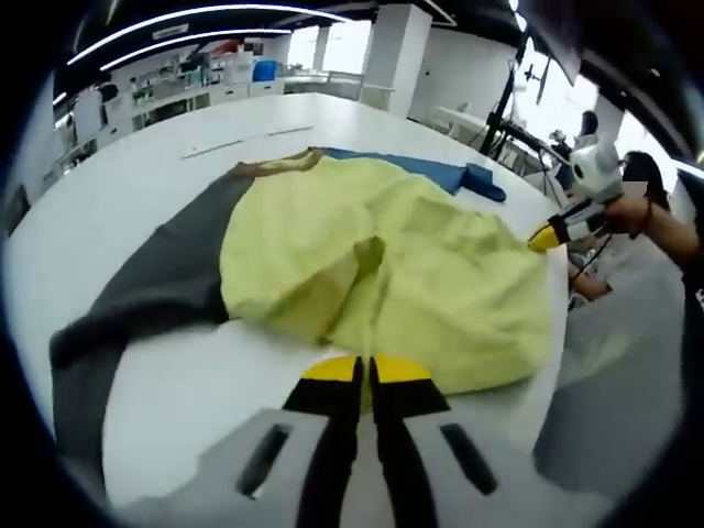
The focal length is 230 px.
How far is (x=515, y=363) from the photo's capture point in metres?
0.134

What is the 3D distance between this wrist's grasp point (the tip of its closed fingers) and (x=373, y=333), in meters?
0.020

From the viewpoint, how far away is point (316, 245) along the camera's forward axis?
198 mm

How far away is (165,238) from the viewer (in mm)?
167

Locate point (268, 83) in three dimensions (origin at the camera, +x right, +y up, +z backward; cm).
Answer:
(-95.5, 177.8, -171.2)

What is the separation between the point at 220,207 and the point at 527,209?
0.535 m

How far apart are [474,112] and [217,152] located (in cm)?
500.7

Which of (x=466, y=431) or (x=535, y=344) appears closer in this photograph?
(x=466, y=431)

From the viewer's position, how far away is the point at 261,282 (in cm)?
15.7

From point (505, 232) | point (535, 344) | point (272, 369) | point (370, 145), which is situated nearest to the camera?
point (272, 369)

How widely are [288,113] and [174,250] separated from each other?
56.4 cm

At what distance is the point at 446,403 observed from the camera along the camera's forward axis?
69mm

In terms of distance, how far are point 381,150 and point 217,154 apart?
0.306 meters

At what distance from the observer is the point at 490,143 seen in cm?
75.8

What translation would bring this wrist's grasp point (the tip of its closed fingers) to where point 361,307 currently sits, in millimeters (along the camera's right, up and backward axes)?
(2, 17, -30)

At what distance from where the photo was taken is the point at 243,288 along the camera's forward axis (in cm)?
14.9

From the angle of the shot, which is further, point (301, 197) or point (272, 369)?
point (301, 197)

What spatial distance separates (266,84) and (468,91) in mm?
3959

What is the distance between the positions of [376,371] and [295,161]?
0.299 metres

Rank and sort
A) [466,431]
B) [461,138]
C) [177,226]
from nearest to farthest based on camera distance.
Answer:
[466,431]
[177,226]
[461,138]

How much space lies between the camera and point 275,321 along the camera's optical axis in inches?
5.40

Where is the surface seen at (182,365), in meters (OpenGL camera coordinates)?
(-0.118, -0.070, -0.104)

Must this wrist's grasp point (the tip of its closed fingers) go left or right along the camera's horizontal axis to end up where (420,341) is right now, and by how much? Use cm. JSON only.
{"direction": "right", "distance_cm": 4.1}

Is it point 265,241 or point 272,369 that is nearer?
point 272,369

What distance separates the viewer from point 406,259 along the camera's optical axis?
0.678 ft

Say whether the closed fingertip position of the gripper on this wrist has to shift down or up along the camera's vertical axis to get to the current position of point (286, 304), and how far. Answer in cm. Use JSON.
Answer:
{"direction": "up", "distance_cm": 2.2}

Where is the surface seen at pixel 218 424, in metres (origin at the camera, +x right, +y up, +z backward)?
(-0.084, -0.096, -0.088)
